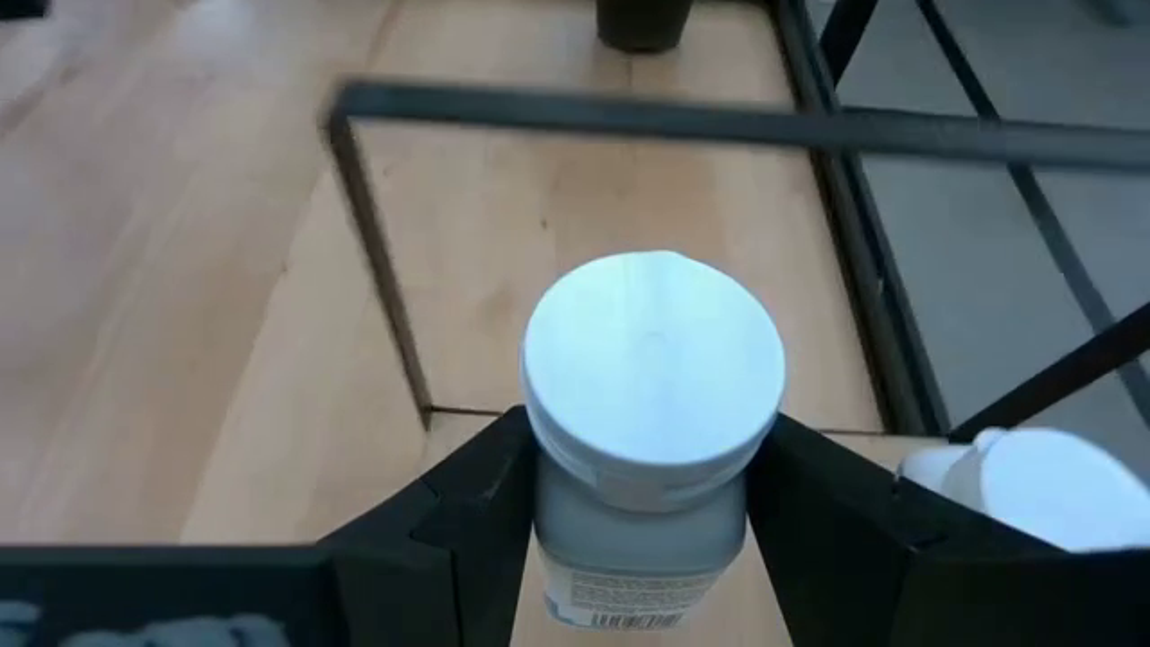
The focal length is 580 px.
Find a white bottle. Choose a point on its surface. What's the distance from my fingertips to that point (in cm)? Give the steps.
Where the fingertips would meet: at (634, 428), depth ~ 10.9 cm
White bottle: at (653, 371), depth ~ 8.1 cm
Ahead = object depth - fingertip depth = 8.1 - 10.9 = -2.8 cm
Right of the fingertips ~ 0.0 cm
Down from the fingertips ~ -1.3 cm
Distance = sqrt(ahead**2 + right**2 + down**2) = sqrt((-2.8)**2 + 0.0**2 + (-1.3)**2) = 3.1 cm
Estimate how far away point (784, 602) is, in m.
0.086
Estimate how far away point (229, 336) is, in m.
0.279
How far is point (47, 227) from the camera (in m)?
0.309
